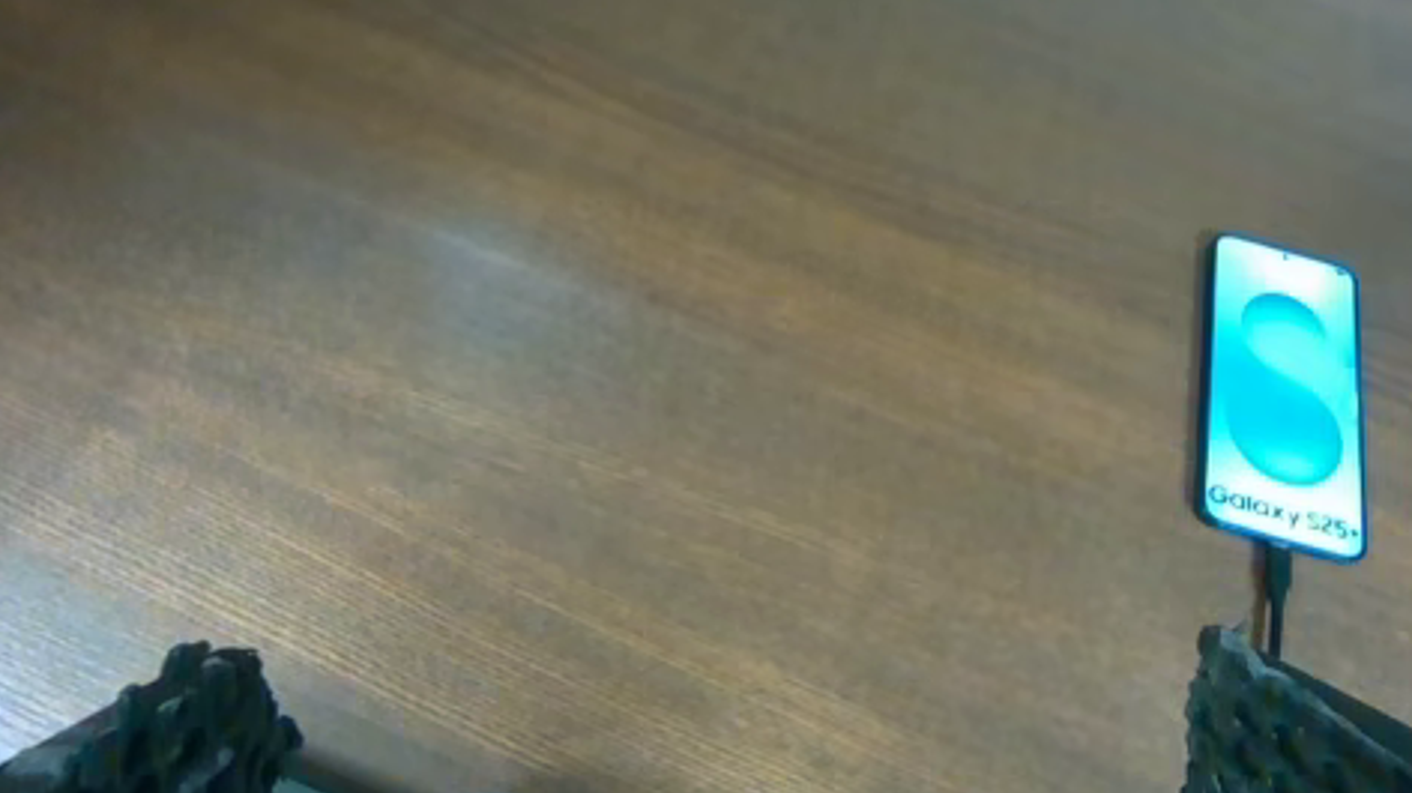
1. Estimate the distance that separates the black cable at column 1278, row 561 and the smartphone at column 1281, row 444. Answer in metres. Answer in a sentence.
The distance of the black cable at column 1278, row 561 from the smartphone at column 1281, row 444 is about 0.055 metres.
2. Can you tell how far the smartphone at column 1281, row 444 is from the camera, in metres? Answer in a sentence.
The distance between the lens and the smartphone at column 1281, row 444 is 0.443 metres.
